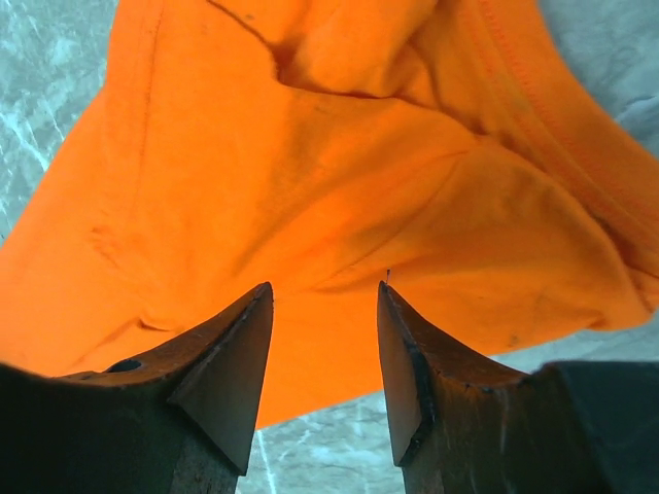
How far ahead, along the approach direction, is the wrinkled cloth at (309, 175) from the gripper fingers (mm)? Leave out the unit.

45

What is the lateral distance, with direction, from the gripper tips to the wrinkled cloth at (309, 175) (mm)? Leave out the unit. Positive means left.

7

